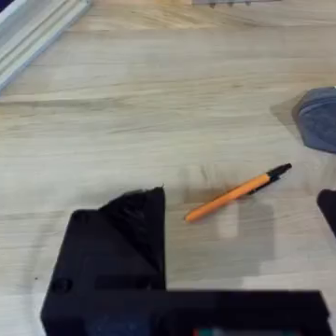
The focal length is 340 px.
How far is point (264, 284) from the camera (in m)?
0.407
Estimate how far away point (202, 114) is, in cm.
43.3
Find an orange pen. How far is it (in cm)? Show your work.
Location: (238, 192)
Endpoints: (185, 220), (291, 165)
Size in pixels = sqrt((291 - 185)^2 + (220 - 165)^2) = 119 px
Real size: about 14.9 cm
Distance = focal length * real size / size in pixels = 340 * 14.9 / 119 = 42.6 cm
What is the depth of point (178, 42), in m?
0.445
